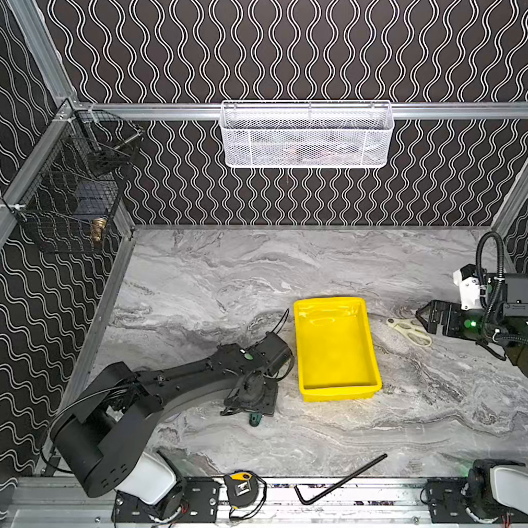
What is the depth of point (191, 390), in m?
0.53
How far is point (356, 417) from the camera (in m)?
0.87
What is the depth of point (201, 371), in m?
0.56
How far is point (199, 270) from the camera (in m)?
1.13
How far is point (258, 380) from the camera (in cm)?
66.0
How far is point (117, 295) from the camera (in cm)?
107.5
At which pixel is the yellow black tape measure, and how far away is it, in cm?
(242, 485), 75.0 cm
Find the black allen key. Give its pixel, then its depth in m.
(349, 477), 0.783 m
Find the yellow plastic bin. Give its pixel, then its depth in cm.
(337, 355), 94.0 cm
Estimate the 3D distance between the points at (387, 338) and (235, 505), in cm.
50.7
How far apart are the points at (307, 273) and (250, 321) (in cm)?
22.2
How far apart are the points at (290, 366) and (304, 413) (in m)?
0.19
